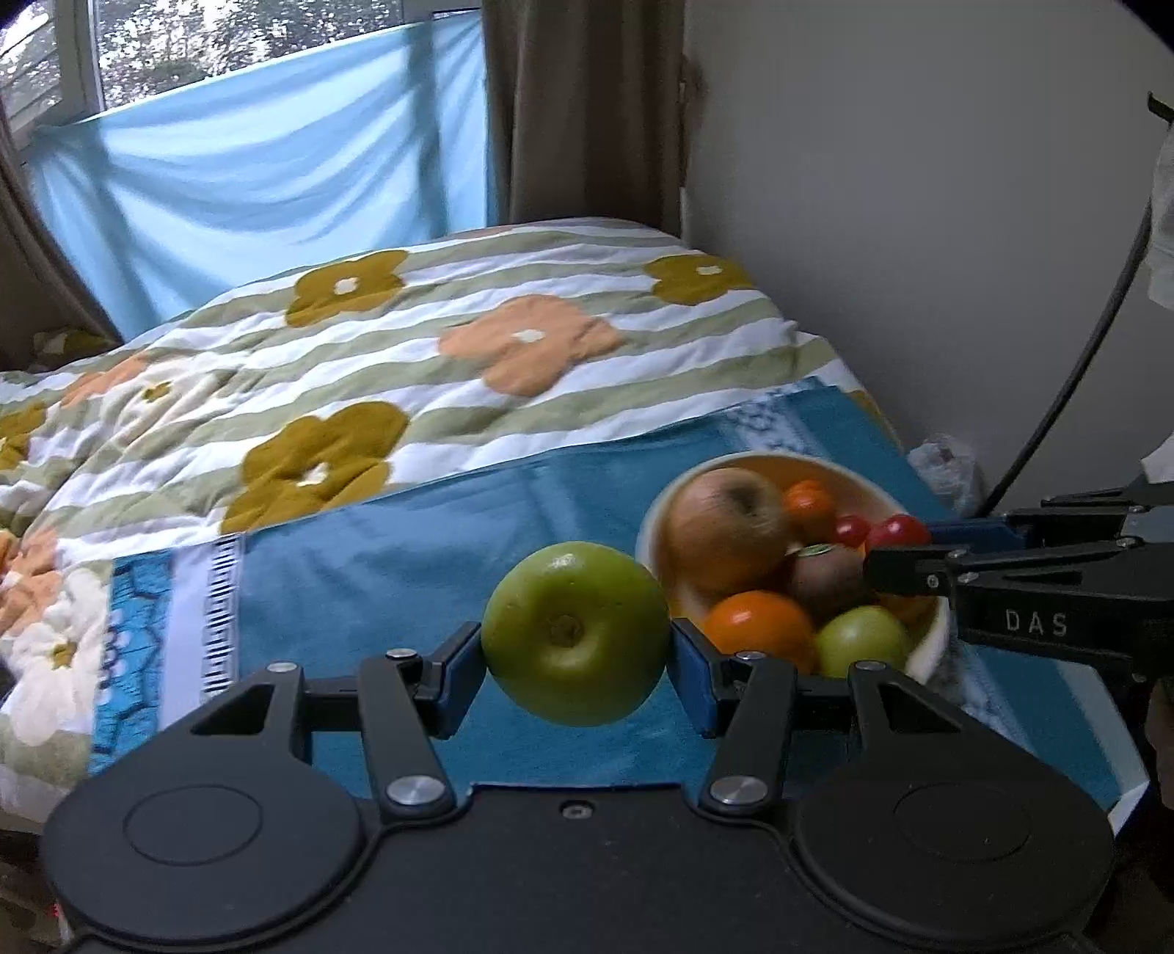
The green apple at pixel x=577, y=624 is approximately 5 centimetres in width.
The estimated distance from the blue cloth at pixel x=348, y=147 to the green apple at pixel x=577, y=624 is 155 centimetres.
